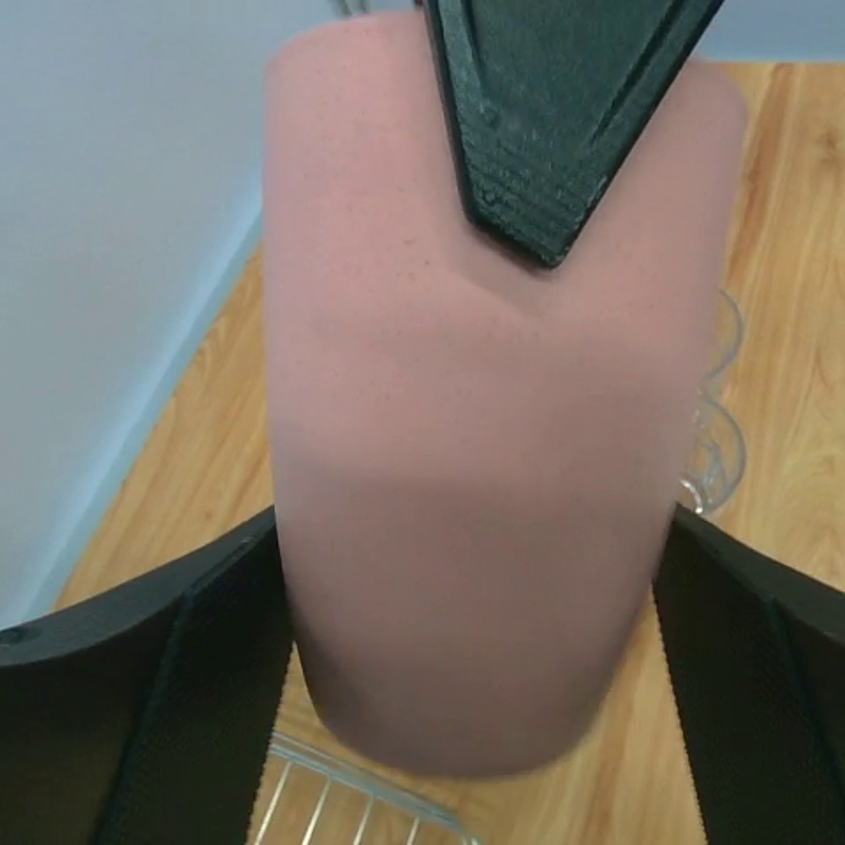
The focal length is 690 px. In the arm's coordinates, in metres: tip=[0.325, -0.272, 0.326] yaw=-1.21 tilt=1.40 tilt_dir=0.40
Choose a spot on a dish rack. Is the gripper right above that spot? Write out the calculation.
Dish rack: at (317, 800)
Spot straight below the gripper: (478, 522)
Gap right in the image ≈ -0.187 m
Gap up in the image ≈ -0.044 m
Image right, in the arm's axes = (cos(yaw), sin(yaw)) = (cos(-1.21), sin(-1.21)) = (0.353, -0.936)
Image up, in the arm's axes = (-sin(yaw), cos(yaw)) = (0.936, 0.353)
Move = gap right · image right + gap up · image up = -0.187 · (0.353, -0.936) + (-0.044) · (0.936, 0.353) = (-0.107, 0.160) m
Target = tip + move = (0.325, -0.272) + (-0.107, 0.160) = (0.218, -0.112) m
Distance to move = √((-0.107)² + 0.160²) = 0.192 m
Lined up (within 0.02 m)? 0.192 ≥ 0.02, so no
